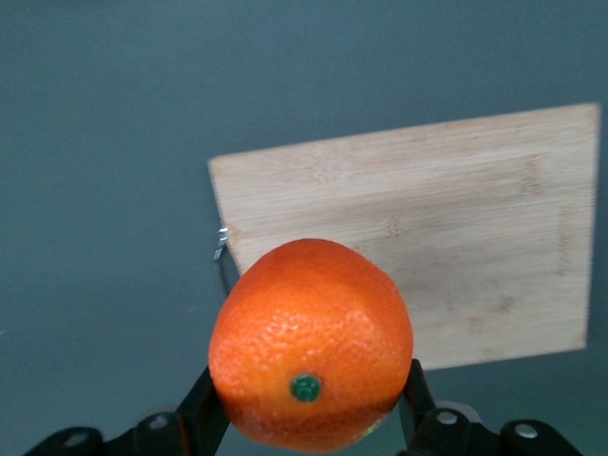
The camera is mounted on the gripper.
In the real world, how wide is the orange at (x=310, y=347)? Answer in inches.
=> Looks like 2.5 in.
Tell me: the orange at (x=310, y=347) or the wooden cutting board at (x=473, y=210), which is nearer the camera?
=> The orange, I think.
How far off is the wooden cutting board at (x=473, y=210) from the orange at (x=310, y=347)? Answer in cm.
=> About 28.6 cm.
